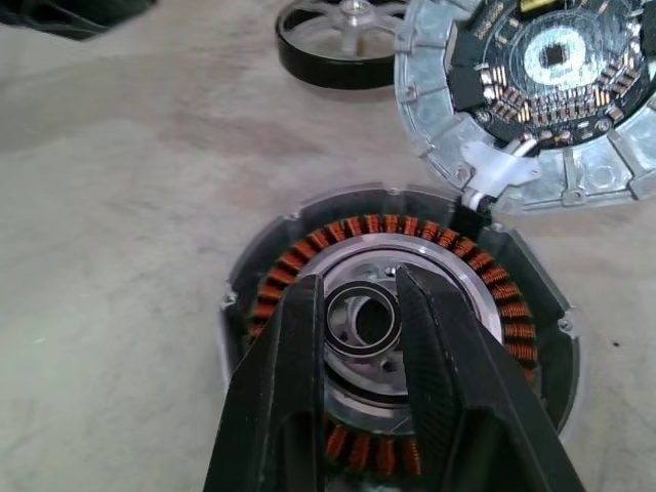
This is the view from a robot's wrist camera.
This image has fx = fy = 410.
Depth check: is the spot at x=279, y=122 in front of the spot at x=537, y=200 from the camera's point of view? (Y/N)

N

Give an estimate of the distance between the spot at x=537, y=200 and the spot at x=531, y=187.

My estimate is 4 mm.

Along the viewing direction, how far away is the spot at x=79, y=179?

The camera is 163 mm from the spot at x=79, y=179.

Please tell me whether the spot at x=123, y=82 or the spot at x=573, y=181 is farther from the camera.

The spot at x=123, y=82 is the farther one.

